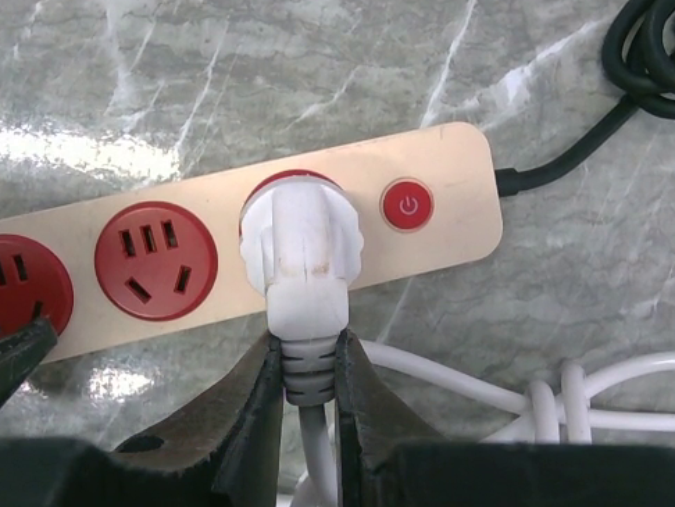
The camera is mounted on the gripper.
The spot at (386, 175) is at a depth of seventeen centimetres.
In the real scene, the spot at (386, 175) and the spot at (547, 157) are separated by eight centimetres, point to point.
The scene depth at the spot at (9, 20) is eighteen centimetres.
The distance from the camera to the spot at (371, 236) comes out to eighteen centimetres.
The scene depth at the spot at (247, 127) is twenty centimetres.
